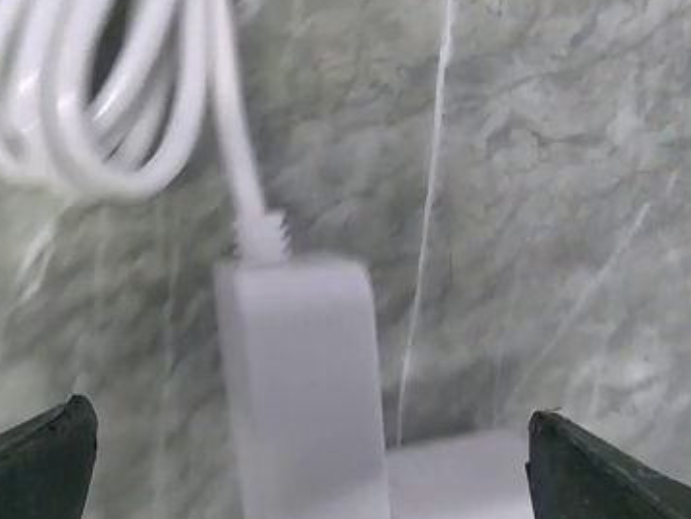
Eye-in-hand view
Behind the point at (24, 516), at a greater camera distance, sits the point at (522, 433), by 14.0 cm.
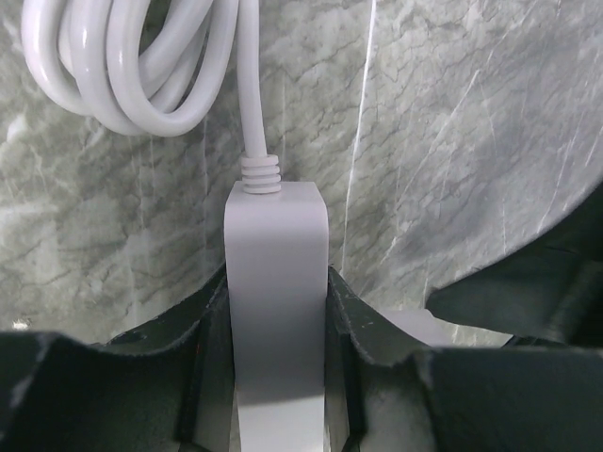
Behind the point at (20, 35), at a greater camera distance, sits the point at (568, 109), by 17.8 cm.
